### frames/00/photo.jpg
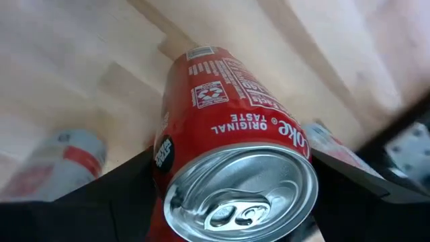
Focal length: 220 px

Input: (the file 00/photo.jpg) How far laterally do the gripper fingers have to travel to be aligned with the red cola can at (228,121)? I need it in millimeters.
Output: Left 6mm.
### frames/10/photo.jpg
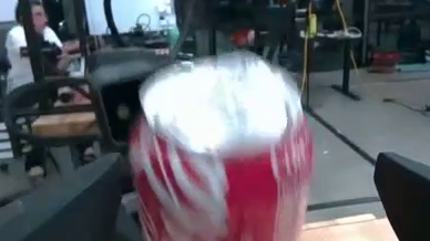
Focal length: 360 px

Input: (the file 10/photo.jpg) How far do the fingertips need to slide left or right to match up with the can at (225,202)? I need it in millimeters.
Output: Left 10mm.
